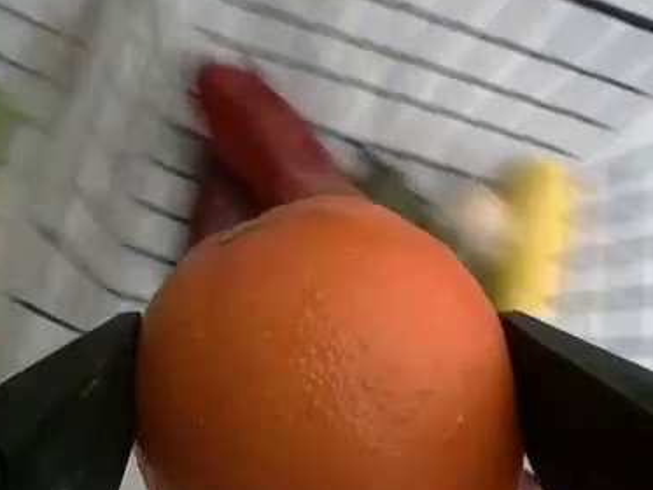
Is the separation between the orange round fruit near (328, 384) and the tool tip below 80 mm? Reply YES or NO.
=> YES
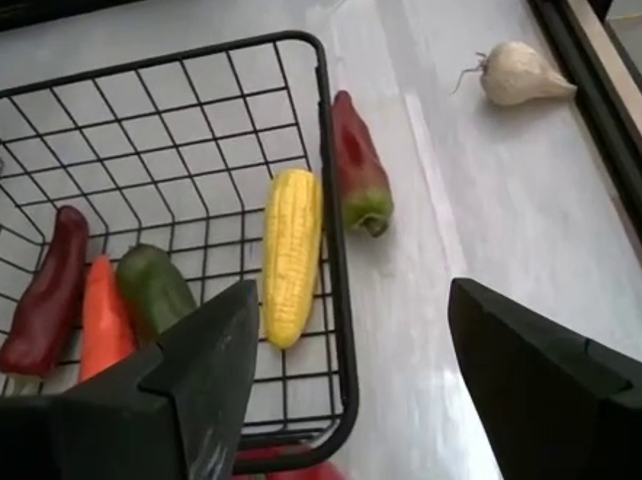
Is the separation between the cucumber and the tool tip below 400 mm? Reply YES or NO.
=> YES
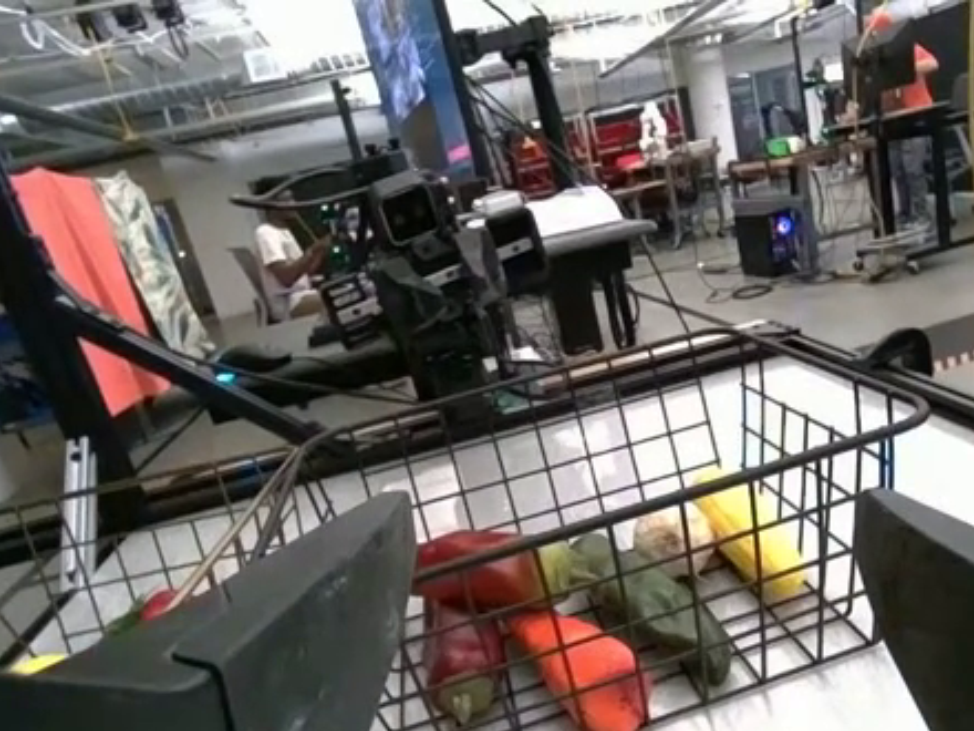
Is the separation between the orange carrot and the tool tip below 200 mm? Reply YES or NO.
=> NO
